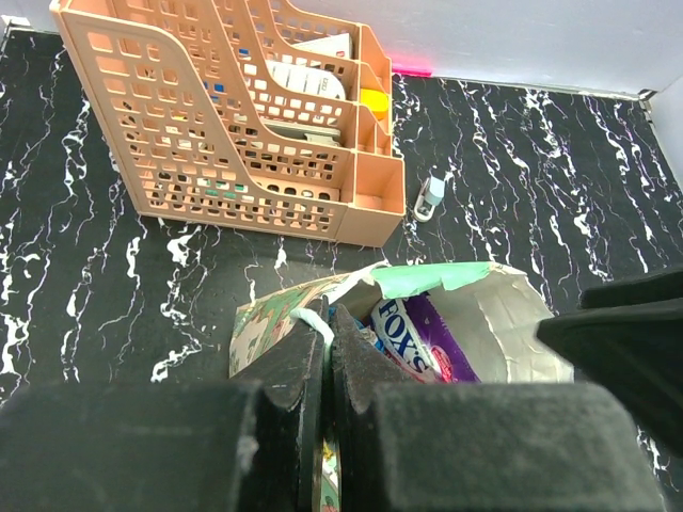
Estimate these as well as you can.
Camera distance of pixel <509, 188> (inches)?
Close to 26.0 inches.
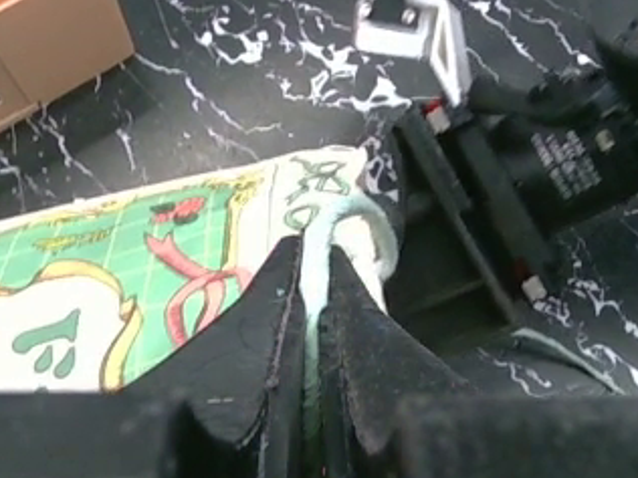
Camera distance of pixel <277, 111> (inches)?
Close to 17.8 inches.
